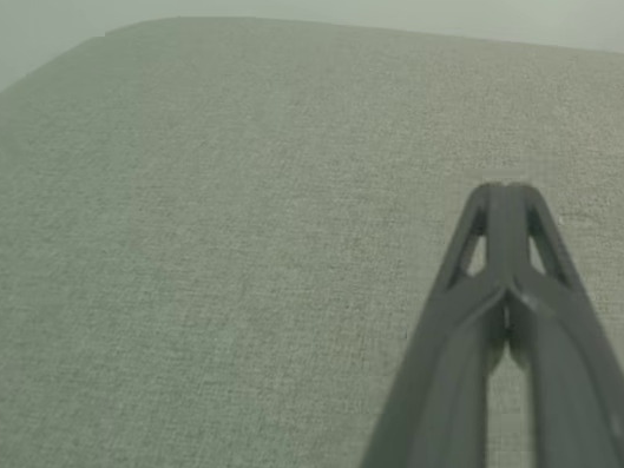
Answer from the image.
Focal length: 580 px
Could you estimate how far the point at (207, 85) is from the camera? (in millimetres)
392 millimetres

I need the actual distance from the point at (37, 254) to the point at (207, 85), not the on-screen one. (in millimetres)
155 millimetres

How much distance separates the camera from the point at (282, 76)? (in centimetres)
39.4 centimetres

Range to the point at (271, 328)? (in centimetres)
23.6 centimetres

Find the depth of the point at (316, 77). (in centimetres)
38.7 centimetres

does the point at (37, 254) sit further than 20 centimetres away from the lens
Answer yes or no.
yes

